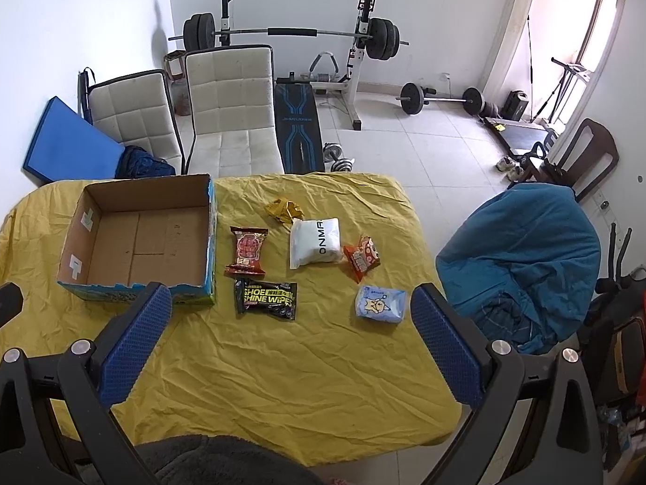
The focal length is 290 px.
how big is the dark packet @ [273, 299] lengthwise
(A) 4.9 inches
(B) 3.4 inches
(A) 4.9 inches
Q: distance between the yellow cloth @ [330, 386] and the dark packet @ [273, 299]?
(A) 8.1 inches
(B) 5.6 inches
(A) 8.1 inches
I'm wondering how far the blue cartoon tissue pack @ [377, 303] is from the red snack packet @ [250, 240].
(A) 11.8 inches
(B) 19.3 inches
(A) 11.8 inches
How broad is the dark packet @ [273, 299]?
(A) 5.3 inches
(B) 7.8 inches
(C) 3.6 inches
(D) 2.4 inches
(D) 2.4 inches
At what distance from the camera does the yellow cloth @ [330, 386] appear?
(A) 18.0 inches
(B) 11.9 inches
(A) 18.0 inches
